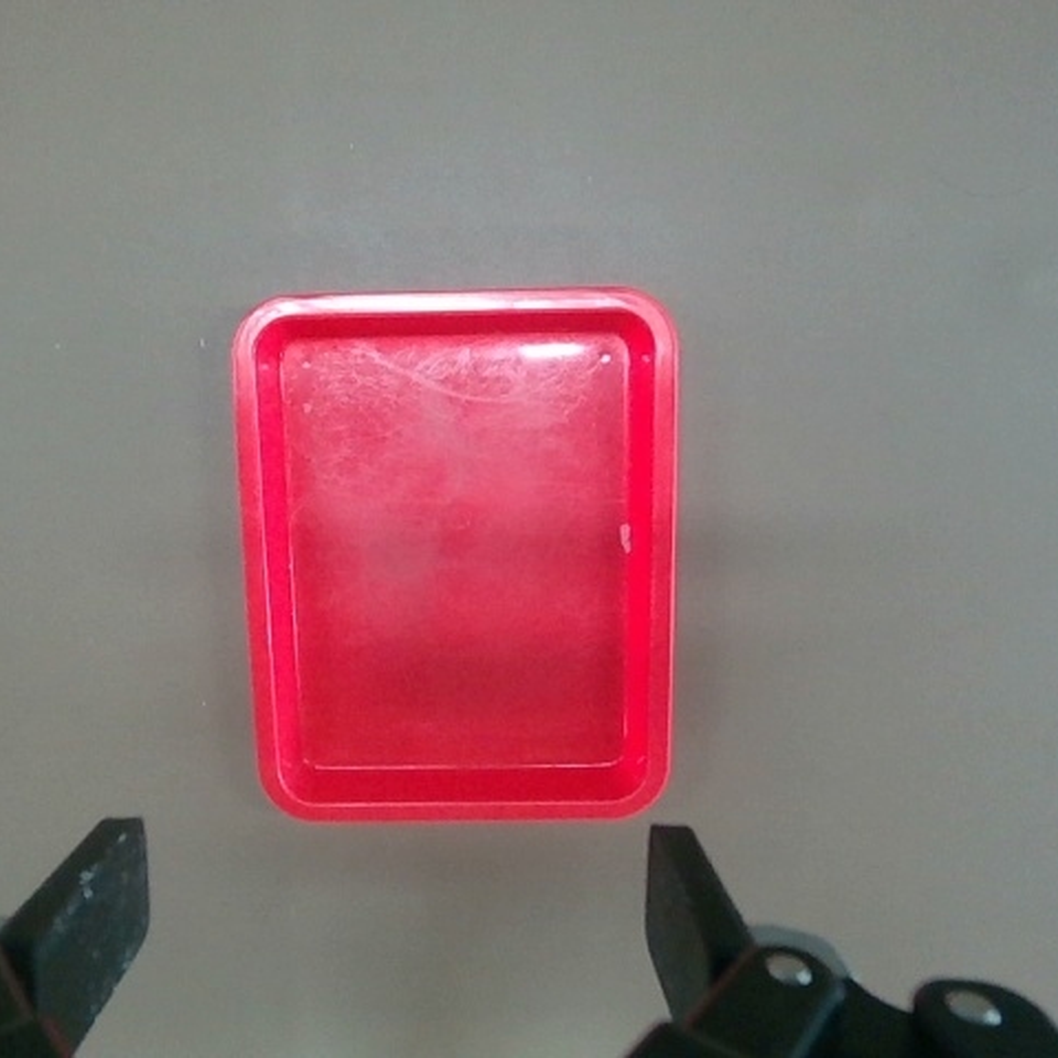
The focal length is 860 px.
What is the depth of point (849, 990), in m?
0.10
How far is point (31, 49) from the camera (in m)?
0.51
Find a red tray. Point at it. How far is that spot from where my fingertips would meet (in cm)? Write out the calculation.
Where the fingertips would meet: at (405, 843), depth ≈ 16.4 cm
Red tray: at (459, 457), depth ≈ 54.4 cm
Forward = object depth - fingertip depth = 54.4 - 16.4 = 38.0 cm
Right of the fingertips ≈ 0.9 cm
Down from the fingertips ≈ -10.7 cm
Total distance = √(forward² + right² + down²) = √(38.0² + 0.9² + (-10.7)²) = 39.5 cm
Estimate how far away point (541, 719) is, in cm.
57.0
